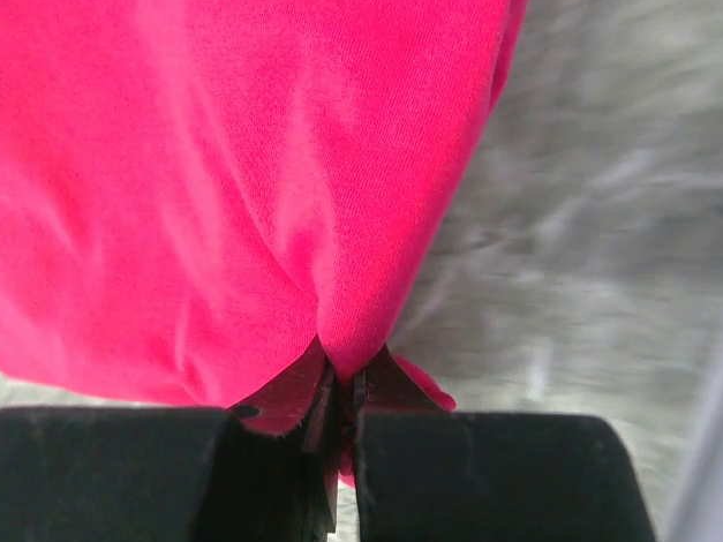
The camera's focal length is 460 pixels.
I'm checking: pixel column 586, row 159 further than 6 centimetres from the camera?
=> Yes
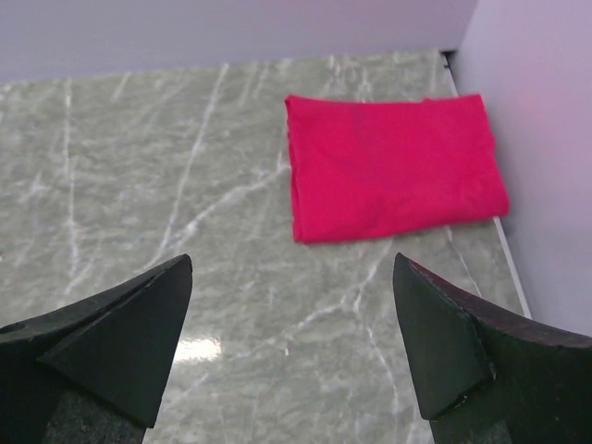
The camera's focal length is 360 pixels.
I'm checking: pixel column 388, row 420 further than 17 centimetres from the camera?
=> Yes
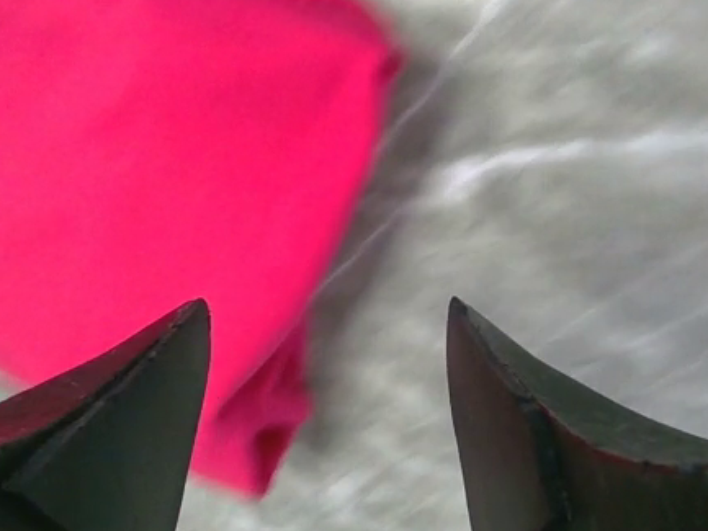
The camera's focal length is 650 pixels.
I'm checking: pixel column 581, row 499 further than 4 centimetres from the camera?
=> Yes
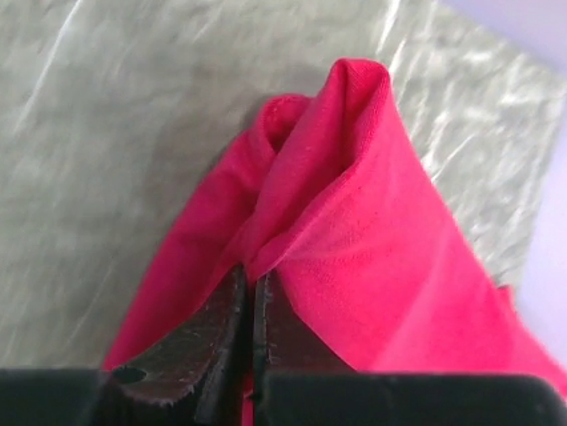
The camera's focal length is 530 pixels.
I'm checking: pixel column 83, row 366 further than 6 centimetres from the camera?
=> Yes
